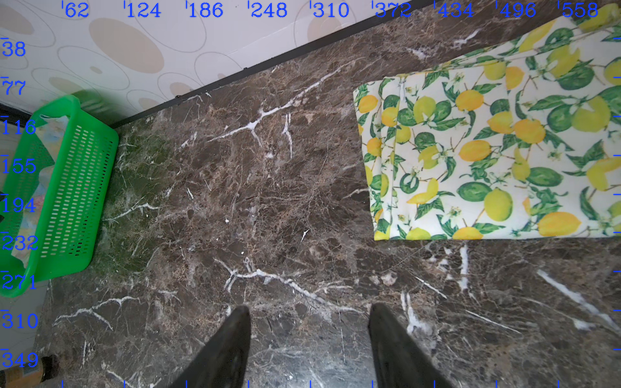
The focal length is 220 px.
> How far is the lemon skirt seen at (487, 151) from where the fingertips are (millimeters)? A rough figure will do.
212 mm
